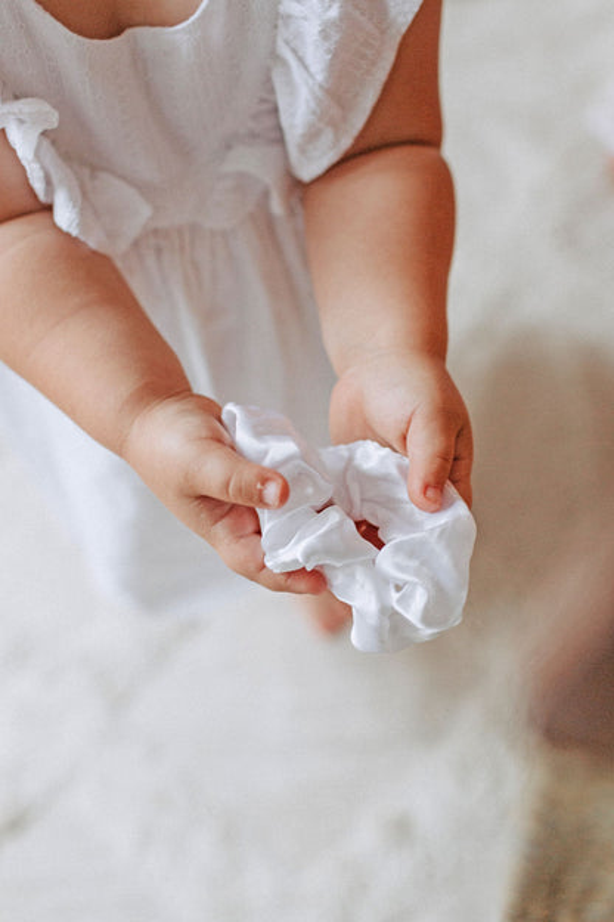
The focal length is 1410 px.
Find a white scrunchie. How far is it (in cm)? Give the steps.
Position in the image: (337, 545)
Opposite edges: (228, 404), (458, 622)
Size in pixels = √((458 - 228)² + (622 - 404)²) = 317 px
Actual size ≈ 10.5 cm
Distance = focal length × actual size / size in pixels = 1410 × 10.5 / 317 = 46.7 cm
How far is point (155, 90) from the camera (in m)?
0.529
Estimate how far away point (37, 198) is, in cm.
53.3
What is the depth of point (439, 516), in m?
0.467
